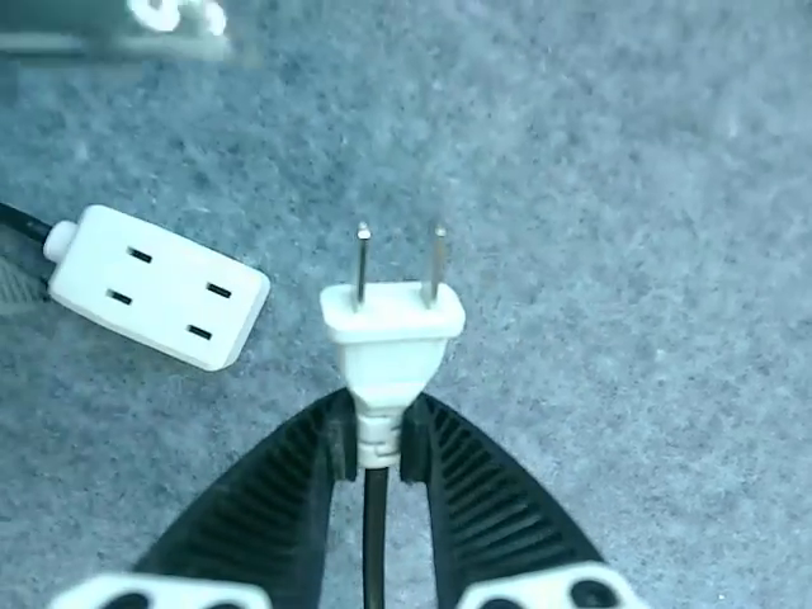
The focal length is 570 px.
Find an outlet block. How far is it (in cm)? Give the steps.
Pixel: (159, 287)
Opposite edges: (63, 246), (250, 329)
Apparent size = √((250 - 63)² + (329 - 246)²) = 205 px
True size ≈ 5.1 cm
Distance = focal length · true size / apparent size = 570 · 5.1 / 205 = 14.2 cm
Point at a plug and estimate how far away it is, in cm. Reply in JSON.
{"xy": [387, 324], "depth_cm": 10.4}
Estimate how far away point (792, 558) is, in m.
0.198
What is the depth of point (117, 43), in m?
0.152
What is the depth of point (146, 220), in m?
0.162
